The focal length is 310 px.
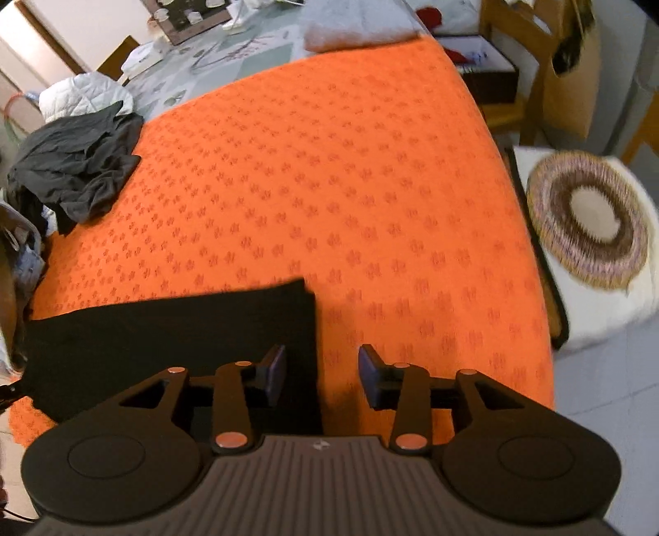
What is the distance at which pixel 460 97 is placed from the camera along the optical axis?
0.253m

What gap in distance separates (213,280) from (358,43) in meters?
0.352

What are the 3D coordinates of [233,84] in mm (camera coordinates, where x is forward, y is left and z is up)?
(389, 139, 295)

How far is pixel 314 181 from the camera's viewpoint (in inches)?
10.26

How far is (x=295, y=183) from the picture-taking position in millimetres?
265

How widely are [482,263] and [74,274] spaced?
0.499m

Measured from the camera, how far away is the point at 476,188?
0.697 feet

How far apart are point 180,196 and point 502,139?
0.878 m

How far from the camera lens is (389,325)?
0.195 m

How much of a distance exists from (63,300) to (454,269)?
49.6 centimetres

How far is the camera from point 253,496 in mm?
41

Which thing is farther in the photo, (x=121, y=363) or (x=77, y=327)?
(x=77, y=327)

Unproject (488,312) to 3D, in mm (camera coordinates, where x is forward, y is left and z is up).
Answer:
(178, -107, -23)

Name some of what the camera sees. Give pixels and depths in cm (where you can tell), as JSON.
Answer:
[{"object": "crumpled dark grey garment", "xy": [78, 173], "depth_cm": 37.2}, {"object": "round woven mat", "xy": [589, 219]}, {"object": "orange patterned table cover", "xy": [330, 165], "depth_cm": 26.1}]

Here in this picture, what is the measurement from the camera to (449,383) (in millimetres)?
88

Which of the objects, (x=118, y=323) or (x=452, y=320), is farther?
(x=118, y=323)

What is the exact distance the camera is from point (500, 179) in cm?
21.0

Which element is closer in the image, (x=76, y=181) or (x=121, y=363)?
(x=121, y=363)
